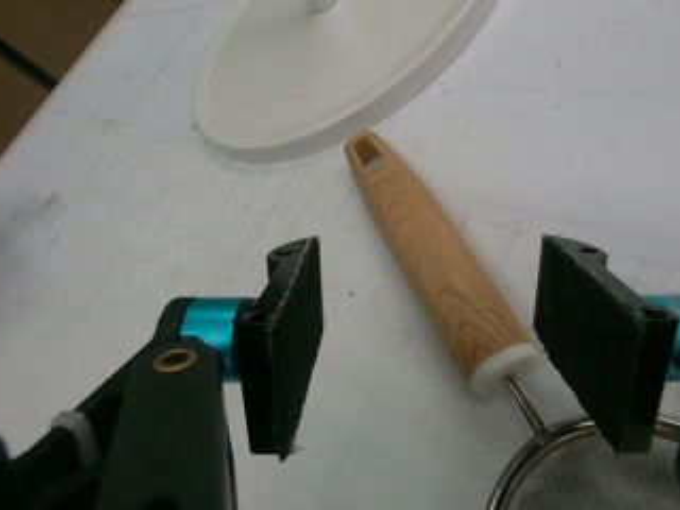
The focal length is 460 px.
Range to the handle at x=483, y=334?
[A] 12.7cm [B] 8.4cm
A

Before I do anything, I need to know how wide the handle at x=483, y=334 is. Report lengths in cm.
2.1cm

